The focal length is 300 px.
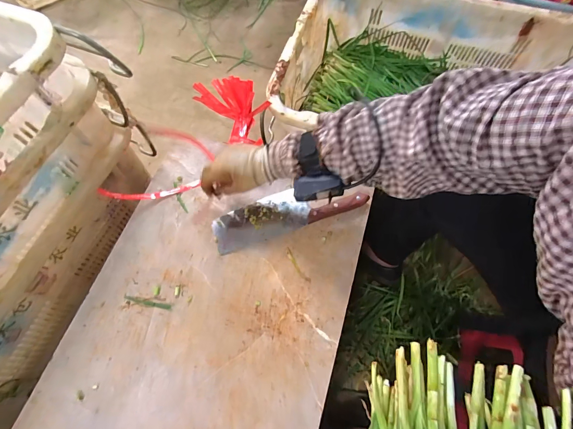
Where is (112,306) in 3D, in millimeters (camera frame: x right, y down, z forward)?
(-289, 153, 493)

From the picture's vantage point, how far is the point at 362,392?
0.70 meters

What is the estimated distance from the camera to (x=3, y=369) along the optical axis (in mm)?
508

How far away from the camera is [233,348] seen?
46.4cm

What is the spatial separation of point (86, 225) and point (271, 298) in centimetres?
38.1

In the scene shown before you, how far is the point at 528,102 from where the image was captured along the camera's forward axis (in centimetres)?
23.7

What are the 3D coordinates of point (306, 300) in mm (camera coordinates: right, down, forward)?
(33, 142, 493)

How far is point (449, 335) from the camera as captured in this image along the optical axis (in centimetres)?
68.9

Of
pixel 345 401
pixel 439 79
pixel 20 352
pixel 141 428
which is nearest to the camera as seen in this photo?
pixel 439 79

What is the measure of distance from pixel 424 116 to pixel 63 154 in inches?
20.83

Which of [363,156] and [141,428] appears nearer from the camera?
[363,156]

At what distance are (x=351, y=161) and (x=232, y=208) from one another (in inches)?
10.29

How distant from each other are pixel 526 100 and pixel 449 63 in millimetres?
731

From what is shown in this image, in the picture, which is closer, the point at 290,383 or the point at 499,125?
the point at 499,125

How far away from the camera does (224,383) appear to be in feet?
1.46

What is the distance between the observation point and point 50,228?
498mm

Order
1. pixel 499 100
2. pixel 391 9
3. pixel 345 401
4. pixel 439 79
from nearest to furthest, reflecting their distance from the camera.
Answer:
pixel 499 100
pixel 439 79
pixel 345 401
pixel 391 9

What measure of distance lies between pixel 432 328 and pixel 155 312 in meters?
0.60

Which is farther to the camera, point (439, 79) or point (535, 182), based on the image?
point (439, 79)

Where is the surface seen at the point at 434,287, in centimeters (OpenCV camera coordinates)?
(38.9, 19.2, 78.2)

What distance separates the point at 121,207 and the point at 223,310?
340 millimetres

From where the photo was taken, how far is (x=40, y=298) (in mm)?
521

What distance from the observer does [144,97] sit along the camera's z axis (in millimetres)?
1044
